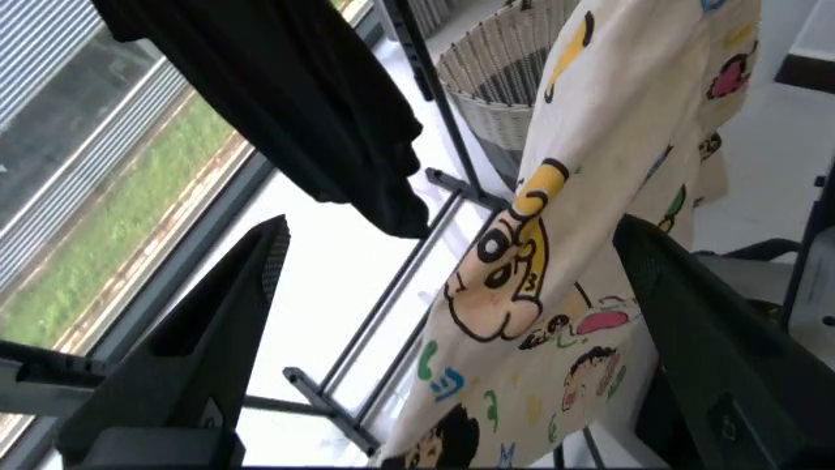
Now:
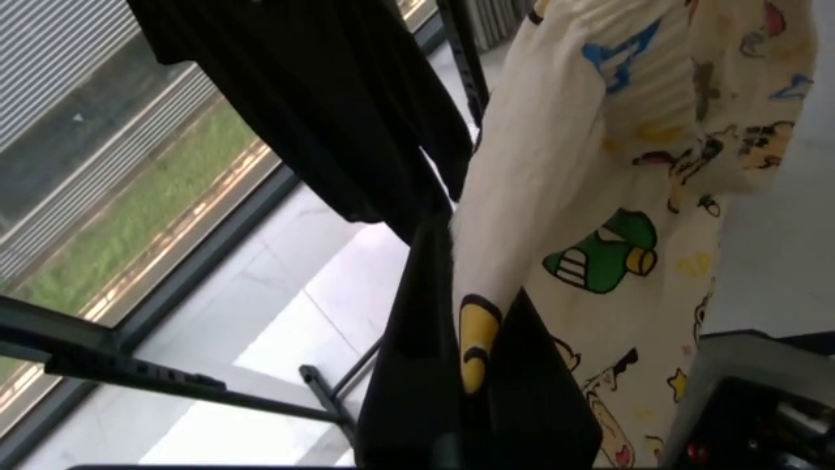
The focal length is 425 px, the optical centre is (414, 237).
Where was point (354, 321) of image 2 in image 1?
[331, 320]
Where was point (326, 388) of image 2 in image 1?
[313, 385]
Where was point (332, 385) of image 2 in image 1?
[317, 382]
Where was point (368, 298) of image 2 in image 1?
[342, 294]
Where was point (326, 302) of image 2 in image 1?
[300, 306]
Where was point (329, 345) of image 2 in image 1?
[310, 347]
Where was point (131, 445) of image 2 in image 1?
out of view
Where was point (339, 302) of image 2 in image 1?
[313, 304]
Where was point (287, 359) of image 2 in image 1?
[269, 370]
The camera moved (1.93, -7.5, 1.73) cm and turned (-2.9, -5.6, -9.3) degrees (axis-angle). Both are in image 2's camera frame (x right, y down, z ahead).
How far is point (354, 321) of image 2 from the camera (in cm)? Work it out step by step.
In image 1: (331, 320)
Lens distortion: small
Corrected for the turn = (331, 320) rotated by (2.9, 5.6, 9.3) degrees = (364, 286)
Disparity in y = 286 - 321 = -35 px
Pixels from centre = 286 - 237 = 49 px
Depth = (focal length · move down - pixels from centre · move ahead) / disparity = (425 · (-7.5) - 49 · 1.73) / (-35) = (-3187.5 - 84.77) / (-35) = -3272.27 / (-35) = 93.5 cm
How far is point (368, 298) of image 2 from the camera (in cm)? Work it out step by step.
In image 1: (342, 294)
Lens distortion: small
Corrected for the turn = (342, 294) rotated by (2.9, 5.6, 9.3) degrees = (378, 263)
Disparity in y = 263 - 298 = -35 px
Pixels from centre = 263 - 237 = 26 px
Depth = (focal length · move down - pixels from centre · move ahead) / disparity = (425 · (-7.5) - 26 · 1.73) / (-35) = (-3187.5 - 44.98) / (-35) = -3232.48 / (-35) = 92.4 cm
